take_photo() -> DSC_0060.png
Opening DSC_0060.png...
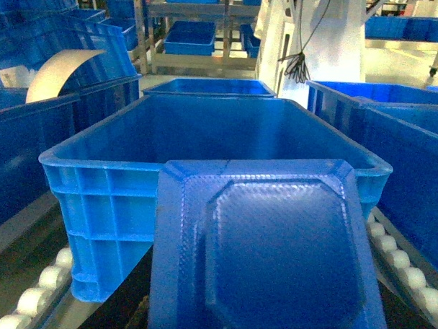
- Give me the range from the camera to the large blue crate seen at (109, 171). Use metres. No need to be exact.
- 0.24 metres
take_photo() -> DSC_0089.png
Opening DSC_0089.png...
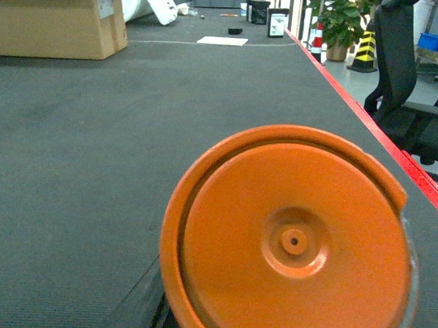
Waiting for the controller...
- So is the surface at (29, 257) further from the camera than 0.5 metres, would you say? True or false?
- False
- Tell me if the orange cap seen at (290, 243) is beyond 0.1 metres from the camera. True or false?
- False
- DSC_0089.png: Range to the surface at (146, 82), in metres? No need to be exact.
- 0.95 metres
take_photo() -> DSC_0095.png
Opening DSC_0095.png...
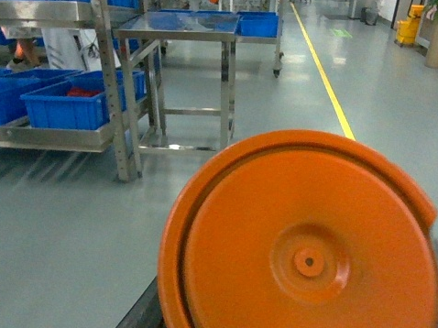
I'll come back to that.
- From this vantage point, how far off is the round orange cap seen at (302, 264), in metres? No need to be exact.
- 0.07 metres
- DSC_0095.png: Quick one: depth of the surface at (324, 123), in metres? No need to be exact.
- 2.81 metres
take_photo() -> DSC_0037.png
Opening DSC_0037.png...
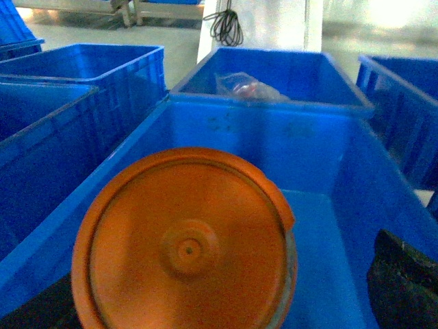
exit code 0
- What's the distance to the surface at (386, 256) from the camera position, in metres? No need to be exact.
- 0.09 metres
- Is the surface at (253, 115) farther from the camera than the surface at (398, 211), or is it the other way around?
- The surface at (253, 115)
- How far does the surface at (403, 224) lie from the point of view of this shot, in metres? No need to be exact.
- 0.27 metres
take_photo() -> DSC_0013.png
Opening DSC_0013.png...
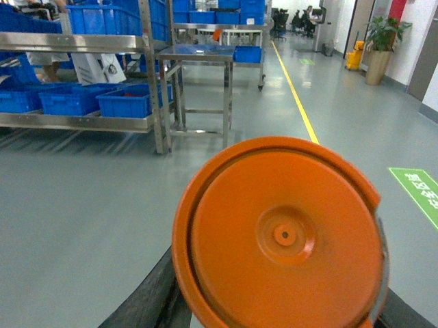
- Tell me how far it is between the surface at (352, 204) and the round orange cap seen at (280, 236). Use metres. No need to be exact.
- 0.02 metres
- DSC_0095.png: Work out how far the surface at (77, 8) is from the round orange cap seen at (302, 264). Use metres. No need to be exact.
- 1.60 metres
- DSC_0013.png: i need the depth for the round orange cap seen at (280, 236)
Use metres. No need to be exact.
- 0.07 metres
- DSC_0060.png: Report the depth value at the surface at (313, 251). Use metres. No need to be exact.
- 0.06 metres
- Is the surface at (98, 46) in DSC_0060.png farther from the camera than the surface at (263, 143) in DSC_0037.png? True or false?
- True
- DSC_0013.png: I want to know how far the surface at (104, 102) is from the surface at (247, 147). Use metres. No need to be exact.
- 2.14 metres
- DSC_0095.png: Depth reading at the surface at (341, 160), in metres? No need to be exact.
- 0.07 metres
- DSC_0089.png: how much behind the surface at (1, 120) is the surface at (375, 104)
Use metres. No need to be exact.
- 1.01 metres
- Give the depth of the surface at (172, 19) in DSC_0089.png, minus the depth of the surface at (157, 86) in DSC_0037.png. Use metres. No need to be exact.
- 1.05 metres
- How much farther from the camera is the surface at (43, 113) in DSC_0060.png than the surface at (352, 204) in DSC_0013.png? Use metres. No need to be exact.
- 0.45 metres
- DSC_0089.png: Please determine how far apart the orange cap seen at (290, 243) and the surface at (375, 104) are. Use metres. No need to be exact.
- 1.87 metres
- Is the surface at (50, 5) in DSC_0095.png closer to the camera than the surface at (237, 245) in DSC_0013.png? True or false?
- False
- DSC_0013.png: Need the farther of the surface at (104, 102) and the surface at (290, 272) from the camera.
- The surface at (104, 102)
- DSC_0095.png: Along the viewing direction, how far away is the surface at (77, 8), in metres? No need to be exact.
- 1.44 metres
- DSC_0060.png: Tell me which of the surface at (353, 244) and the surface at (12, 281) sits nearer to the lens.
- The surface at (353, 244)
